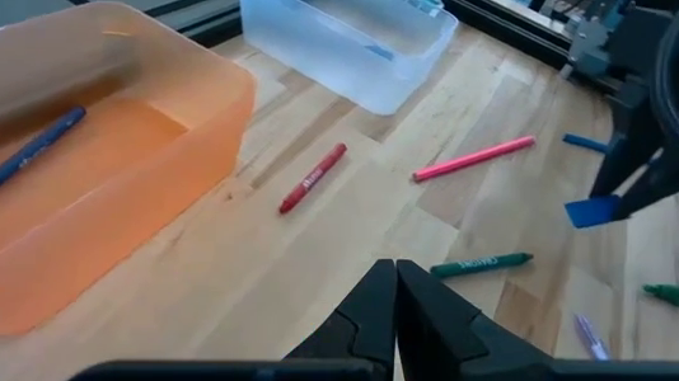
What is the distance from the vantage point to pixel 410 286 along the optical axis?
0.277 ft

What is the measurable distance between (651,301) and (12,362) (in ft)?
1.28

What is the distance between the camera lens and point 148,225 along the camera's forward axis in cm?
22.9

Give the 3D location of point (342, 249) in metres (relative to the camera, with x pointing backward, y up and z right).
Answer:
(-0.261, -0.038, 0.002)

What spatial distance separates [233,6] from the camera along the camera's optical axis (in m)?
0.41

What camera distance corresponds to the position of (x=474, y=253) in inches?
11.18

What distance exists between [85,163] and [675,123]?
337 millimetres

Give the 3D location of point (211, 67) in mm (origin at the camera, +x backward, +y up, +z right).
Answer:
(-267, 77, -80)

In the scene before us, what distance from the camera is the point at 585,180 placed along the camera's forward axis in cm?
37.6

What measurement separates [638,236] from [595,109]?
0.20 m

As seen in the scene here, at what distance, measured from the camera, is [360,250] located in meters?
0.26

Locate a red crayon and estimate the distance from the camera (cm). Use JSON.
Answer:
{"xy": [313, 178], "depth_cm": 29.4}

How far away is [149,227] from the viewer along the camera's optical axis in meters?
0.23

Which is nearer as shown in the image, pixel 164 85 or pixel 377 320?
pixel 377 320

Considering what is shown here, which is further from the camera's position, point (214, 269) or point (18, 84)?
point (18, 84)

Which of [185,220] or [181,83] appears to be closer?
[185,220]

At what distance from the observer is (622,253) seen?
317 mm

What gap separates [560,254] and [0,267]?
1.072 ft
